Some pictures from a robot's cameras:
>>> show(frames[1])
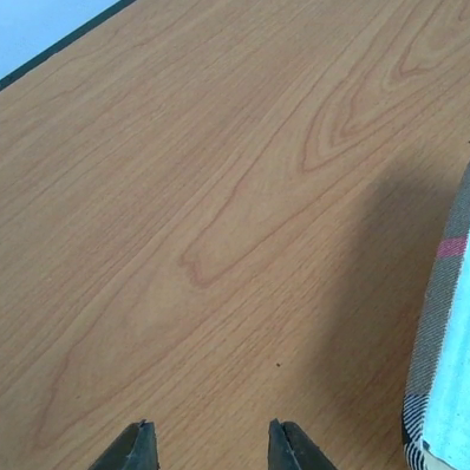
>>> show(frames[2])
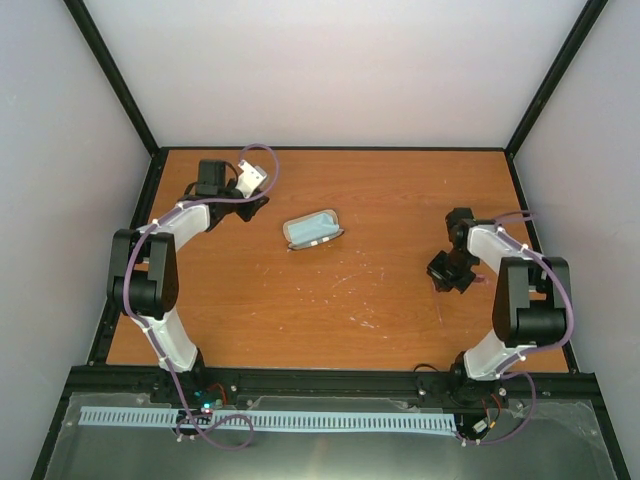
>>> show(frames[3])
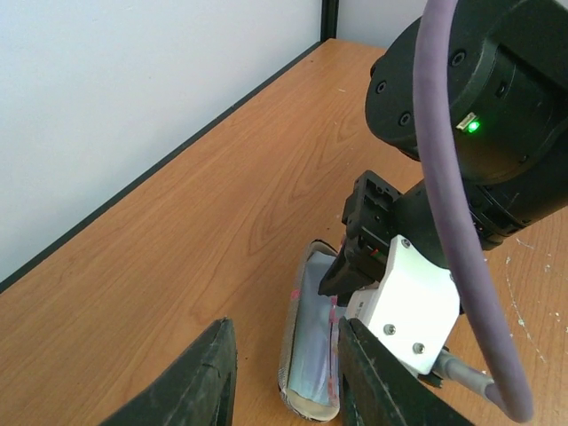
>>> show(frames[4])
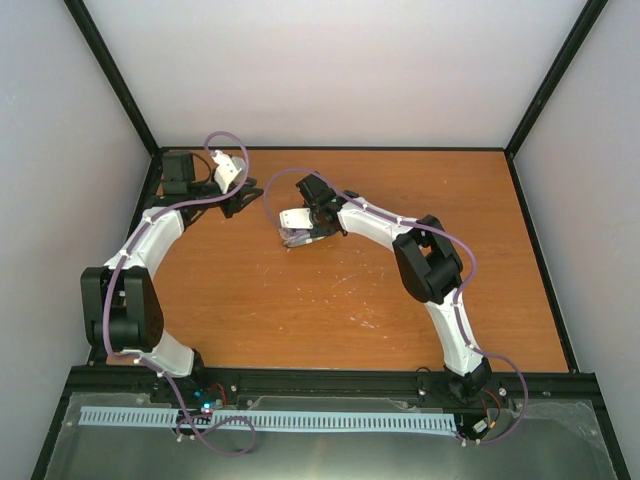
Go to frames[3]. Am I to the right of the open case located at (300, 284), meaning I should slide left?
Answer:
No
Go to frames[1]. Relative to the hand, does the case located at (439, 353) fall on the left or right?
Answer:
Right, judging by the image.
